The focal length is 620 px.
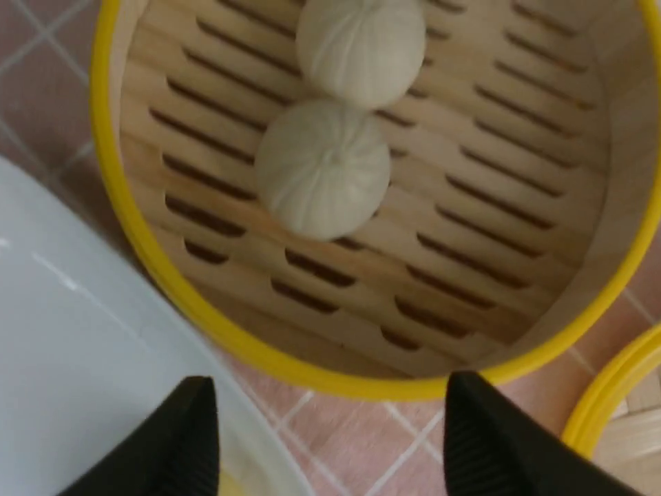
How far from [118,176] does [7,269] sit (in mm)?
85

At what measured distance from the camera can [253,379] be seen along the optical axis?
278mm

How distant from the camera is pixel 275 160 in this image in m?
0.233

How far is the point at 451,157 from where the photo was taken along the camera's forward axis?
0.909ft

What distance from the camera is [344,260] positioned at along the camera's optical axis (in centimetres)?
26.4

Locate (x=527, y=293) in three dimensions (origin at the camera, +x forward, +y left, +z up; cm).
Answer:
(27.3, -8.4, -1.9)

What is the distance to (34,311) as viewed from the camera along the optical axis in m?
0.260

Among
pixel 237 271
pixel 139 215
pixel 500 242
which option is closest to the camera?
pixel 139 215

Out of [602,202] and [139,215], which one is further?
[602,202]

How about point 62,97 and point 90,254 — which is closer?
point 90,254

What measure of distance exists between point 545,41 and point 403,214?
0.104 metres

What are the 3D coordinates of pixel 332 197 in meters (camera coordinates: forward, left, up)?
(0.232, -0.001, 0.019)

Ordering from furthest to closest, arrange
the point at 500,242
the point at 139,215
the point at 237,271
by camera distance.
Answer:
the point at 500,242
the point at 237,271
the point at 139,215

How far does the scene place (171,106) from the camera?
0.855 feet

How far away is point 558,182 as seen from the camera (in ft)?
0.926

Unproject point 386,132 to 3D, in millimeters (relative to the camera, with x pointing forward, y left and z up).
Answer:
(274, -24, 50)

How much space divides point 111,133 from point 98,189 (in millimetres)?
65

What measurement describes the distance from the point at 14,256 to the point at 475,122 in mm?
208

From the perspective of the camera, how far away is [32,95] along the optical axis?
0.914ft

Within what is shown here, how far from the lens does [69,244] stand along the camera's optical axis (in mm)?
256

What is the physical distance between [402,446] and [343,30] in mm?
179

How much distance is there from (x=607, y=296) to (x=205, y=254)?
0.516 feet

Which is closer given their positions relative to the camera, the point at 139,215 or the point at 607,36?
the point at 139,215
